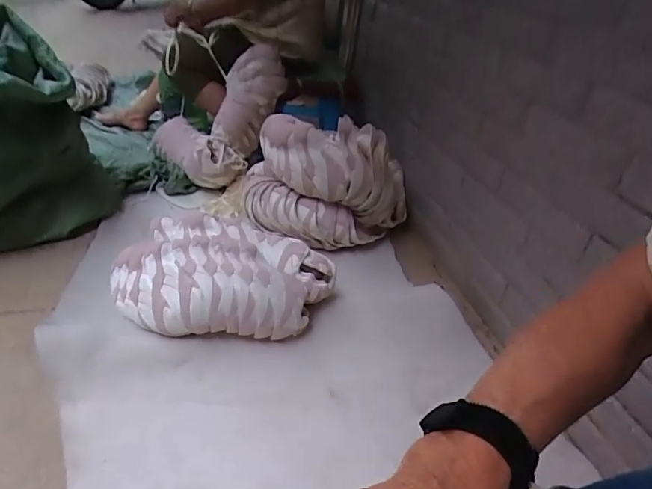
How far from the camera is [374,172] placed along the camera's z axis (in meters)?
1.103

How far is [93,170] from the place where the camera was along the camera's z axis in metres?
1.319

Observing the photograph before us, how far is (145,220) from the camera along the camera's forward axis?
1423mm

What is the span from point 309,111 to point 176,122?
70.2 centimetres

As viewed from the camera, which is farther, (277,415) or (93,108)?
(93,108)

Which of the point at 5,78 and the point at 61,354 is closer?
the point at 61,354

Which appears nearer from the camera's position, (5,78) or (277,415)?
(277,415)

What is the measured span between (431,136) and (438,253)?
1.275ft

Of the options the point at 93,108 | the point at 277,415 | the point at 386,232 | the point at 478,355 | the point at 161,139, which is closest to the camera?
the point at 277,415

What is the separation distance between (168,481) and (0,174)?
797 millimetres

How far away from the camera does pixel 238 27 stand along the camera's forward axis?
1.511 meters

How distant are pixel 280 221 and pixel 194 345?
0.431 metres

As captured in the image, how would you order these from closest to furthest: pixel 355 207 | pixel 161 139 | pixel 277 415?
pixel 277 415 → pixel 355 207 → pixel 161 139

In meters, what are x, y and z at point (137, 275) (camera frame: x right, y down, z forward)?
(-0.379, 0.062, 0.924)

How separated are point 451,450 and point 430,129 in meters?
0.880

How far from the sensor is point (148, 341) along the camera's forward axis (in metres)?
0.881

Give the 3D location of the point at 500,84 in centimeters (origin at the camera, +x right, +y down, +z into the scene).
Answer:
(35.4, -32.5, 93.4)

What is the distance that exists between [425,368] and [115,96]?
2.211 meters

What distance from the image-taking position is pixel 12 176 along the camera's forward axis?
1.061 metres

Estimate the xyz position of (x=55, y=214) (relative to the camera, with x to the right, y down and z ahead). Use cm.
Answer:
(-69.2, -7.7, 117.9)

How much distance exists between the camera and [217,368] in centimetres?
86.8

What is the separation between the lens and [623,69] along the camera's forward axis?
67.8 cm

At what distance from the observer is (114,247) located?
50.24 inches
